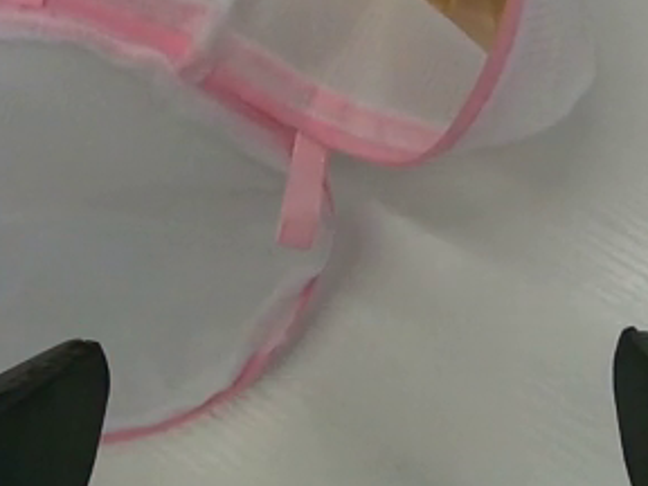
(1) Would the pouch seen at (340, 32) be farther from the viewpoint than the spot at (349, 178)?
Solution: no
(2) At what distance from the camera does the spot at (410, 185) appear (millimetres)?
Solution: ~308 millimetres
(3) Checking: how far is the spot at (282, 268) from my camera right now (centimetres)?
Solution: ~28.5 centimetres
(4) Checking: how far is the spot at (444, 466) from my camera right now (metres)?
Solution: ~0.305 metres
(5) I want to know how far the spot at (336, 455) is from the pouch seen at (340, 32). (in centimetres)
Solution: ~14.9 centimetres
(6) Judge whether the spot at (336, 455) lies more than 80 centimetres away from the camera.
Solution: no
